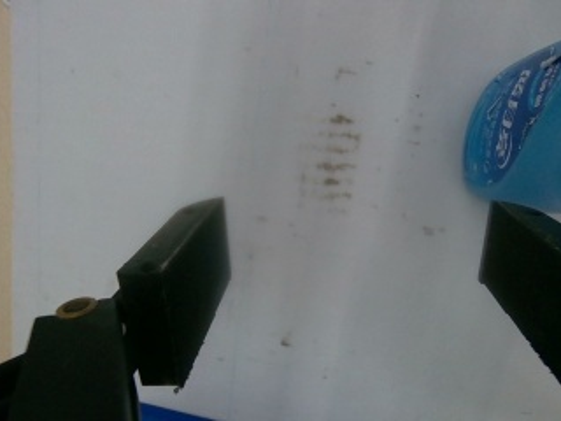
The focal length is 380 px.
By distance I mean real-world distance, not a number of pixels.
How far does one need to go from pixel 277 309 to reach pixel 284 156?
120 millimetres

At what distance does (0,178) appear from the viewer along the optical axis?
0.36 m

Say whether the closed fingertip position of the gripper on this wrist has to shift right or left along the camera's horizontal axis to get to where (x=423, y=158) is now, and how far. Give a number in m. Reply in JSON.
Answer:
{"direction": "right", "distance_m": 0.080}

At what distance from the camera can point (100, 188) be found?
31.7 centimetres

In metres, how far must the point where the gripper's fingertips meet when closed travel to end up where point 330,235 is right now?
0.17

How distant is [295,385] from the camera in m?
0.31

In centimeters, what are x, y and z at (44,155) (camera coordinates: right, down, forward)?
(-18.9, -4.4, 32.2)

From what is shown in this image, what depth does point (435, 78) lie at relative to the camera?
0.25m

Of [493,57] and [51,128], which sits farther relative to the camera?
[51,128]

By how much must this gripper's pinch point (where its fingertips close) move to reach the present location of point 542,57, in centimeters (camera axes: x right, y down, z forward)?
(10.3, -7.9, 5.7)

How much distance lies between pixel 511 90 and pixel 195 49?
0.699ft

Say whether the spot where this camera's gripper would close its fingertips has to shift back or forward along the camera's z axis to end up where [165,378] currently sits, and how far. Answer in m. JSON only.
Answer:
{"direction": "back", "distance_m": 0.032}

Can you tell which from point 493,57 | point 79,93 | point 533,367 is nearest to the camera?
point 493,57

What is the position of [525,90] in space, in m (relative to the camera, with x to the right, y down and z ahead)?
(0.117, -0.057, 0.170)

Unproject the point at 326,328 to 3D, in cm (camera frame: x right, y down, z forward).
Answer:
(3.7, 9.3, 29.5)

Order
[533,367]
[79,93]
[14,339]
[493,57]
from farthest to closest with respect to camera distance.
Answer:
1. [14,339]
2. [79,93]
3. [533,367]
4. [493,57]

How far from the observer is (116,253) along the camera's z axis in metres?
0.32

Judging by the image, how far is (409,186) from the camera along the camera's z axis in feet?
0.87

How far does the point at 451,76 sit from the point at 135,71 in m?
0.23

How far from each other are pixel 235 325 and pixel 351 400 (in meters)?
0.11

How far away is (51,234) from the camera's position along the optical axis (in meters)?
0.33

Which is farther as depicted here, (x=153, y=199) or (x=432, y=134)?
(x=153, y=199)

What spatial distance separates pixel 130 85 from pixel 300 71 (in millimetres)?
131

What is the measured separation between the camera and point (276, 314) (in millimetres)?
302

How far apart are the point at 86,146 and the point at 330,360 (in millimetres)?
257

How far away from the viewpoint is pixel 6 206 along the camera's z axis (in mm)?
362

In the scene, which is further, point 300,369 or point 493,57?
point 300,369
